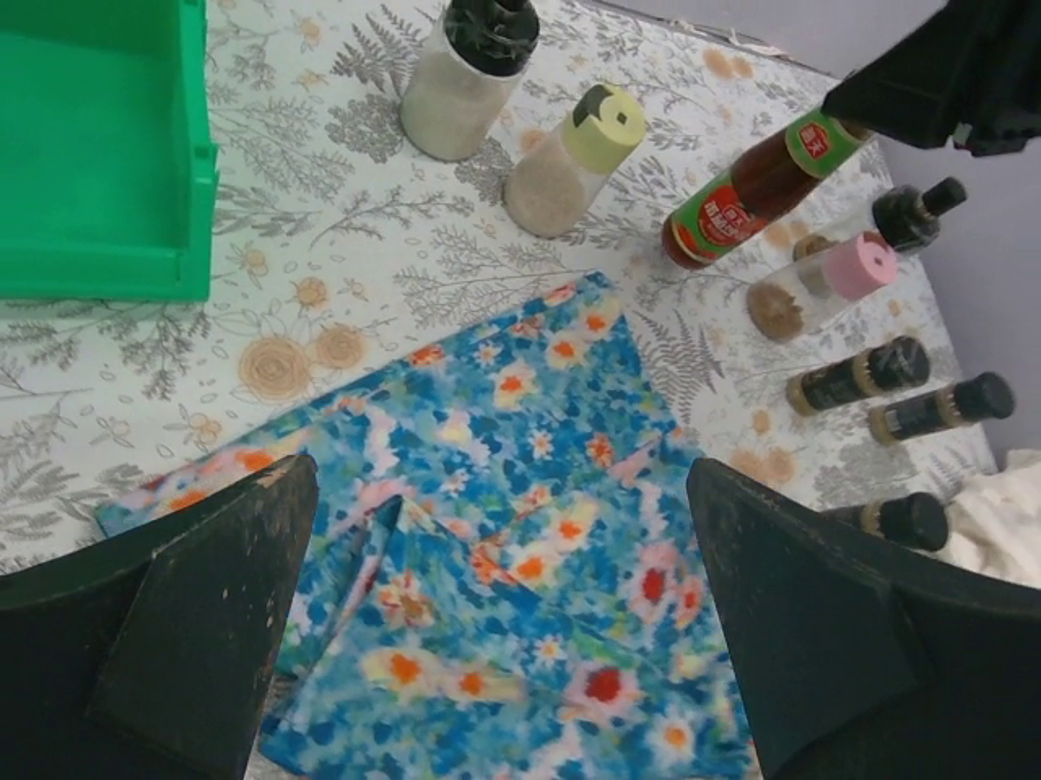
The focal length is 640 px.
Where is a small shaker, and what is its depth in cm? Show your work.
Position in the image: (555, 186)
Edges: (517, 223), (636, 100)
Size in the image = sqrt((636 - 517)^2 + (223 - 100)^2) = 171 px
Real size ≈ 11.7 cm
Depth = focal length * real size / size in the image = 640 * 11.7 / 171 = 43.8 cm
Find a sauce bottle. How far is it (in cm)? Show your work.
Position in the image: (783, 169)
Edges: (673, 259), (839, 122)
Size in the image = sqrt((839 - 673)^2 + (259 - 122)^2) = 215 px
Real size ≈ 15.1 cm
Depth = focal length * real size / size in the image = 640 * 15.1 / 215 = 44.9 cm
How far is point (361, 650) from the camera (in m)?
0.309
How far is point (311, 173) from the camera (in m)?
0.420
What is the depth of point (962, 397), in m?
0.528
